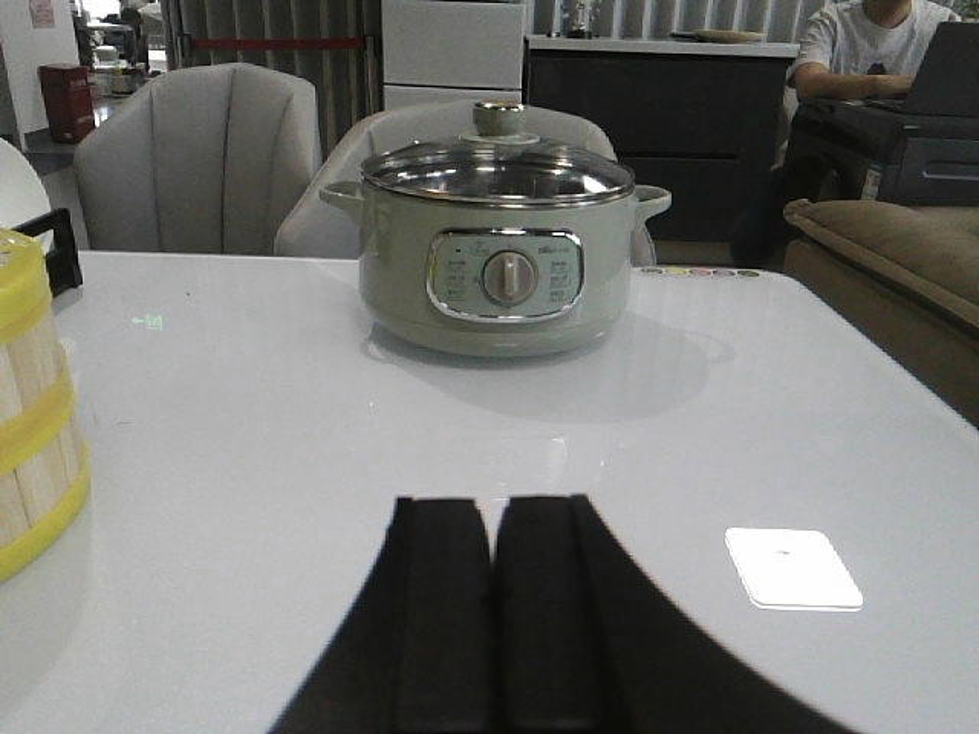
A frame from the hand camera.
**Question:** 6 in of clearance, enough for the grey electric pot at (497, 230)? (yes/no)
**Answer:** no

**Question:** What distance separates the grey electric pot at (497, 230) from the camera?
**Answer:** The camera is 563 mm from the grey electric pot at (497, 230).

